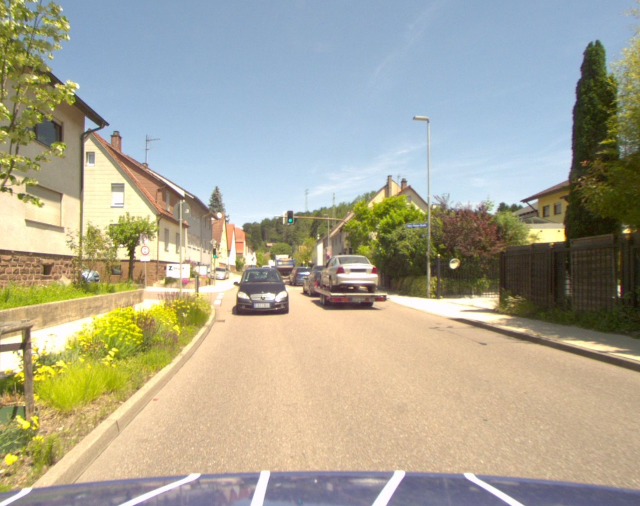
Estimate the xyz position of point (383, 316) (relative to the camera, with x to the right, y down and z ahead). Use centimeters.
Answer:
(201, 216, 1370)

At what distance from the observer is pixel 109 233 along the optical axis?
2162 centimetres

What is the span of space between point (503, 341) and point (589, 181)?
15.4ft

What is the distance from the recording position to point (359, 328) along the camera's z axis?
36.0ft

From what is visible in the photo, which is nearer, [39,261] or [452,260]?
[39,261]

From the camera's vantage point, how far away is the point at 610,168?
32.6 ft

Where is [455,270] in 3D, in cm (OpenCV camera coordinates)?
(556, 81, 1790)

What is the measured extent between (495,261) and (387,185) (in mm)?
35359

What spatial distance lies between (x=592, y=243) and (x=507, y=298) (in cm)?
321

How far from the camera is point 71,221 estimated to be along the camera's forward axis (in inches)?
566

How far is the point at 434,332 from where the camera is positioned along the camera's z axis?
10.3 m

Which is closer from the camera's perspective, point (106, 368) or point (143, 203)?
point (106, 368)

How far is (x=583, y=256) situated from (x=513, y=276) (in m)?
2.74

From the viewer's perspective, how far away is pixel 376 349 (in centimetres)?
813

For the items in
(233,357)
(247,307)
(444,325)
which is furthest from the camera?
(247,307)

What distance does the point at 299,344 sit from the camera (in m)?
8.63

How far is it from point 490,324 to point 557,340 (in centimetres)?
231

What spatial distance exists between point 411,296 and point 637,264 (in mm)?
11828

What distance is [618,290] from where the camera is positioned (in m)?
9.03

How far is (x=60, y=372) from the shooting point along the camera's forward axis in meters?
4.46

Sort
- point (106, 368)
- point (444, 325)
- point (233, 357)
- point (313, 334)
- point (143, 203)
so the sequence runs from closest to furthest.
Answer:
point (106, 368) → point (233, 357) → point (313, 334) → point (444, 325) → point (143, 203)

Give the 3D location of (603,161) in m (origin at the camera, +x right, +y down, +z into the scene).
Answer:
(6.72, -2.17, 10.84)

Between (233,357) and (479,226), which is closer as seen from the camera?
(233,357)
